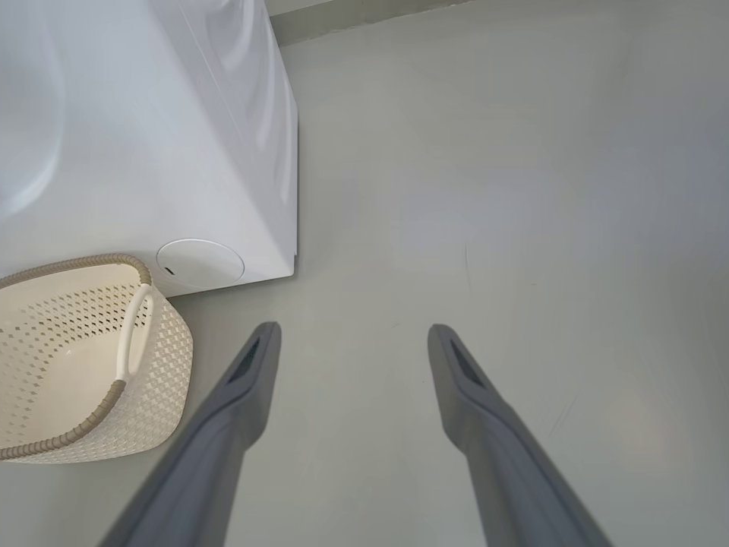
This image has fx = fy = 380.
Input: From this vantage point, how far off is point <108, 516>? In centimeters, please. No need to be exact.
Output: about 38 cm
Input: What is the distance between point <588, 475> and point <627, 340>, measured point to point? In centimeters, please. No need to be exact.
Output: about 15 cm
Input: What depth would a depth sensor at the camera report for point <250, 310>? In centimeters, please. No need to be exact.
Output: about 50 cm
Input: distance from camera to point <433, 456>? In centimeters, please. No need to be exact.
Output: about 37 cm
Input: Along the viewing direction, how far away is point <627, 340>? In centimeters, please. No need to be exact.
Output: about 41 cm
Input: Work out whether point <26, 363> or point <588, 475> is the more distant one.
Output: point <26, 363>
Input: Straight-line distance, point <26, 363> to point <108, 516>? In centimeters, please. No need to be exact.
Output: about 24 cm
Input: Distance of point <551, 139> from the lens? In centimeters, please. No need to be exact.
Output: about 60 cm
